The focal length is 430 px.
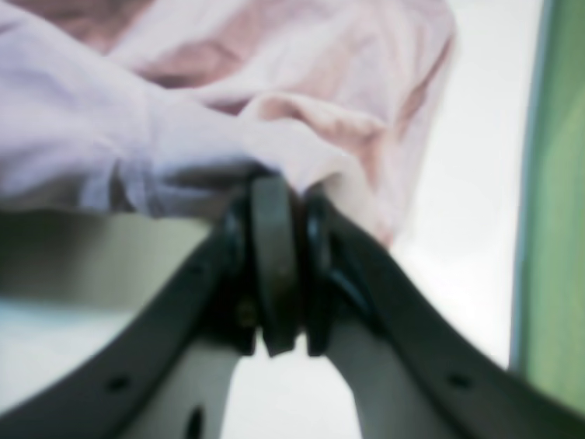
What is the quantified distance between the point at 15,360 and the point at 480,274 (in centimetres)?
27.2

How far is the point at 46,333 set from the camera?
0.230 m

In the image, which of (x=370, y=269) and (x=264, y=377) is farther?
(x=264, y=377)

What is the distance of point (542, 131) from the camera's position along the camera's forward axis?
0.279m

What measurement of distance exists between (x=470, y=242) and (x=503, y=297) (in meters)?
0.040

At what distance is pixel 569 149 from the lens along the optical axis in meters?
0.277

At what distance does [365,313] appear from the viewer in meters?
0.076

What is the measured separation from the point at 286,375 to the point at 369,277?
180mm

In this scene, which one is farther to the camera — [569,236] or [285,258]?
[569,236]

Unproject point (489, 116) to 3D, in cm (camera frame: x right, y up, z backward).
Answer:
(12.8, 6.7, -27.9)

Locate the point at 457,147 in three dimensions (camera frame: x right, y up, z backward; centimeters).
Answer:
(10.6, 4.6, -27.3)

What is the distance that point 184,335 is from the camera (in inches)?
2.65

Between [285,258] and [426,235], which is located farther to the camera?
[426,235]

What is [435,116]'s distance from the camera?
10.82 inches

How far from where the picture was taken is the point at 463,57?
0.283m

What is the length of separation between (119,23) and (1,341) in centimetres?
17.6

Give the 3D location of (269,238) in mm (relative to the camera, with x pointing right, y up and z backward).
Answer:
(-5, -4, -95)

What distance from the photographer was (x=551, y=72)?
0.285 meters

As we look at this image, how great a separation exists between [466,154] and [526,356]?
0.130 meters

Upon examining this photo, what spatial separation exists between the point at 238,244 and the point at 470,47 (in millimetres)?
259

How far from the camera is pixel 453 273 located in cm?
26.0
